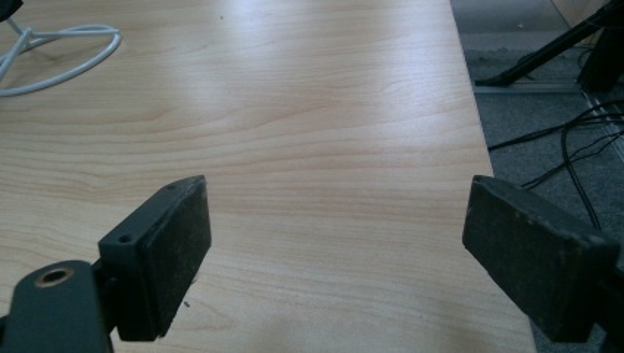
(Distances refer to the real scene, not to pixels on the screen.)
Based on this photo, what's the distance between the spot at pixel (524,41) and the spot at pixel (561,134)? Use a full sentence. Answer: The distance from the spot at pixel (524,41) to the spot at pixel (561,134) is 63.3 cm.
Depth check: is the spot at pixel (564,155) in front of the spot at pixel (139,243) from the camera's point of view? Reply YES or NO. Answer: NO.
Relative to the spot at pixel (94,183), how far back does the spot at pixel (532,109) sit? Use a full sentence. Answer: Along the viewing axis, the spot at pixel (532,109) lies beyond the spot at pixel (94,183) by 91.1 cm.
Tell me if the spot at pixel (143,330) is nearer to the camera than 2.7 cm. Reply YES or NO. Answer: NO.
I wonder if the spot at pixel (561,134) is further away from the camera than the spot at pixel (524,41). Reply YES or NO. Answer: NO.
Estimate the real-world distance between the spot at pixel (94,183) and the spot at pixel (143,330). Use a full sentence. Answer: The Euclidean distance from the spot at pixel (94,183) to the spot at pixel (143,330) measures 15.4 cm.
How far is the spot at pixel (532,109) away from the spot at pixel (564,155)? Use a full sentence. Answer: The spot at pixel (532,109) and the spot at pixel (564,155) sit about 22.7 cm from each other.
